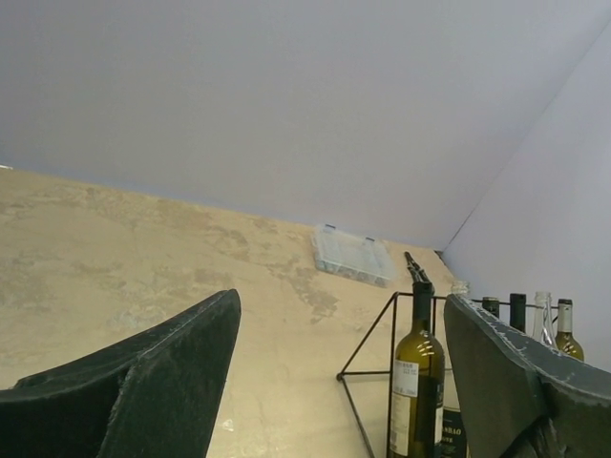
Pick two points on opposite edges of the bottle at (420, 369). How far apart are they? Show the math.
True span ≈ 7.2 cm
Edge pixels: (393, 368), (444, 371)
Apparent span = √((444 - 393)² + (371 - 368)²) = 51 px
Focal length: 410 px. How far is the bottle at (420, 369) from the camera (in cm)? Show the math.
Distance from the camera = focal length · true span / apparent span = 410 · 7.2 / 51 = 57.9 cm
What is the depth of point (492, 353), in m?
0.09
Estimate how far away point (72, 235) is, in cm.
67.5
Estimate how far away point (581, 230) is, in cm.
103.4
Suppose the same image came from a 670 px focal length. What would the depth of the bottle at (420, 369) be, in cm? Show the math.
Distance from the camera = focal length · true span / apparent span = 670 · 7.2 / 51 = 94.6 cm
